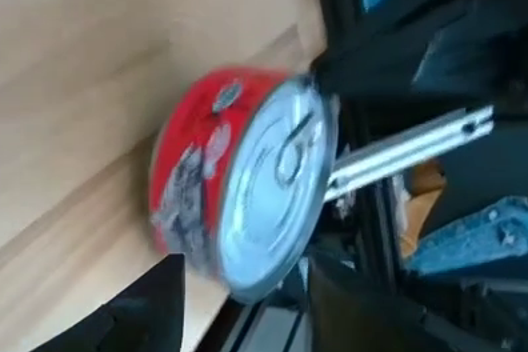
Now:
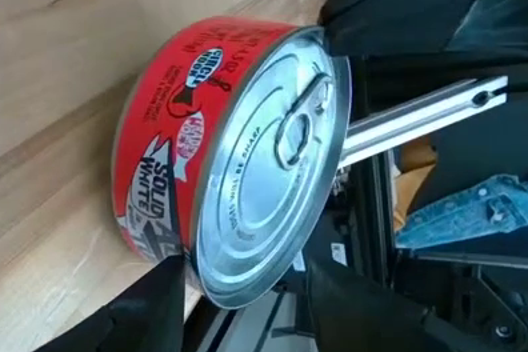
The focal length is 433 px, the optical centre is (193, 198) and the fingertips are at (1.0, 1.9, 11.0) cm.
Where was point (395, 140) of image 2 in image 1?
[393, 166]
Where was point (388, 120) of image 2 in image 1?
[386, 148]
